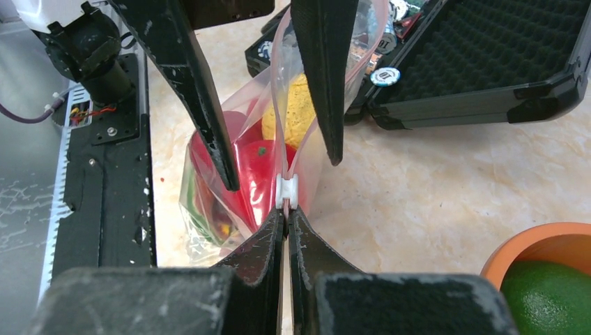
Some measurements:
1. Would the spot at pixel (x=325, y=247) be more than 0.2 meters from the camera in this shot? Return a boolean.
false
